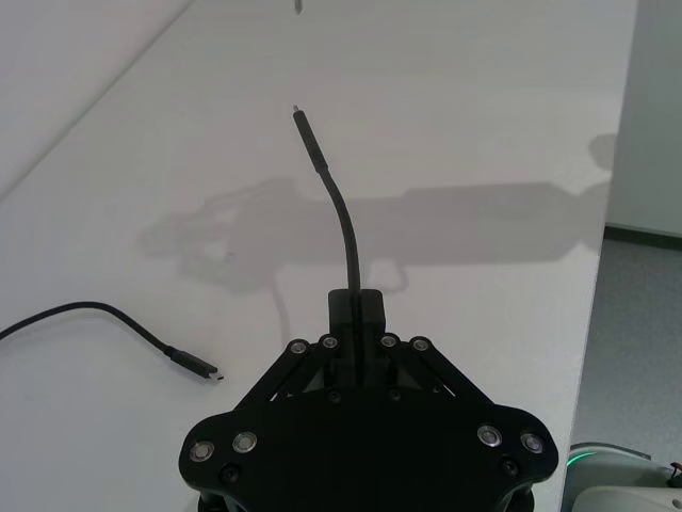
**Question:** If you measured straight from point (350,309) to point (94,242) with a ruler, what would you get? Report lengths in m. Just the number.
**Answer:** 0.278

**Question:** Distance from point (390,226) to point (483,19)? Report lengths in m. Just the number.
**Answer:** 0.315

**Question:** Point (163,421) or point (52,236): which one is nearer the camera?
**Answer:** point (163,421)

